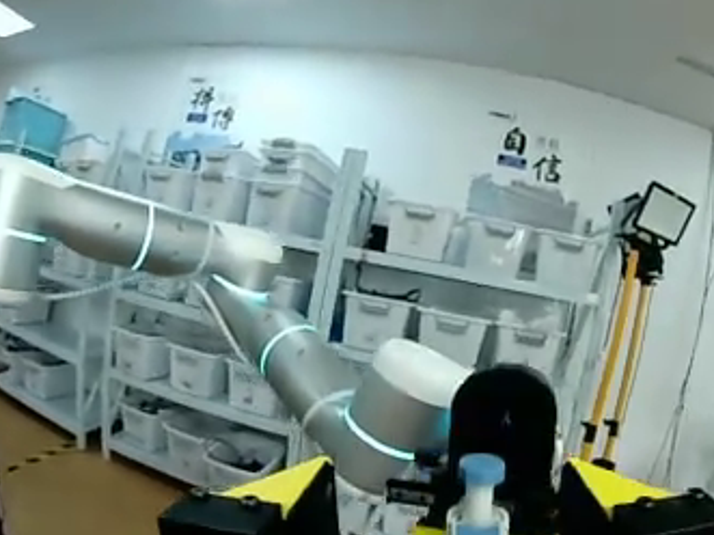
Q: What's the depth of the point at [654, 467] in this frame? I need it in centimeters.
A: Depth: 205 centimeters.
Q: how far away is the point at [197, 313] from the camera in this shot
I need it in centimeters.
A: It's roughly 208 centimeters from the lens.
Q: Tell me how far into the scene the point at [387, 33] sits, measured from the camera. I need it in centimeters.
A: That's 237 centimeters.
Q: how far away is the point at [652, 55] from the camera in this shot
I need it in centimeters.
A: I'd say 173 centimeters.
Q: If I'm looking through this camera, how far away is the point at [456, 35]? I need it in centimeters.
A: Its depth is about 221 centimeters.
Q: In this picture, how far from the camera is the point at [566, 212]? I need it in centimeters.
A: Maybe 226 centimeters.
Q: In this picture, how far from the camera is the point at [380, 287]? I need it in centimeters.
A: It's roughly 230 centimeters from the lens.
